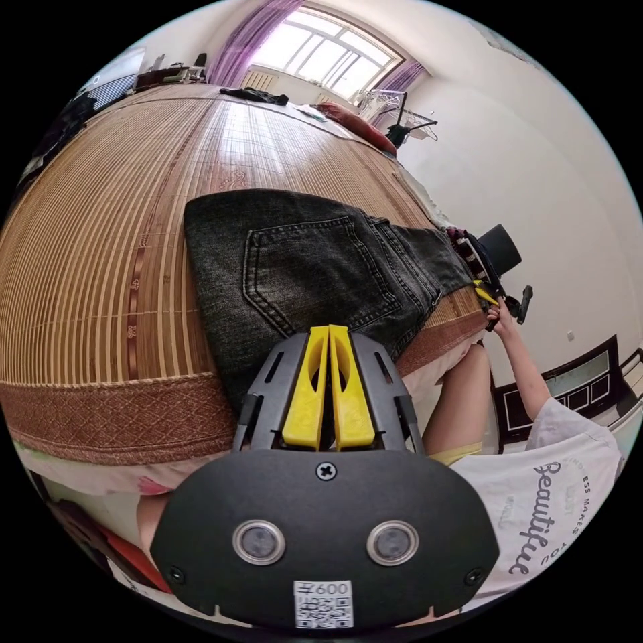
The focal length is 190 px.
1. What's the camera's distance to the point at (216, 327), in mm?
224
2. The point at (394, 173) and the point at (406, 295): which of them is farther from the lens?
point at (394, 173)
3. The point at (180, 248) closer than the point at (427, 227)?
yes
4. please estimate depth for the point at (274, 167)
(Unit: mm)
458
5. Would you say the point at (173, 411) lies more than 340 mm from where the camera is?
no
